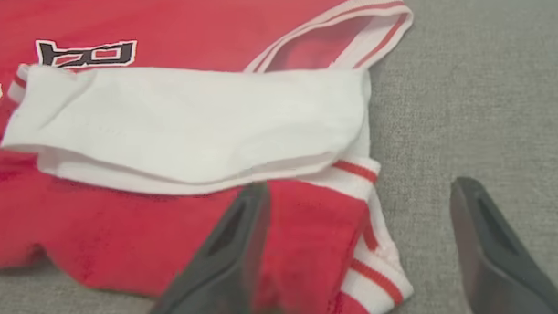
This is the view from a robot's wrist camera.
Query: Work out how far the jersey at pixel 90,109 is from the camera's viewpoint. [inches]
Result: 7.0 inches
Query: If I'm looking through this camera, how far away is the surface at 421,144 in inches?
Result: 6.6 inches
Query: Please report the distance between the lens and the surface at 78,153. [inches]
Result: 6.6 inches
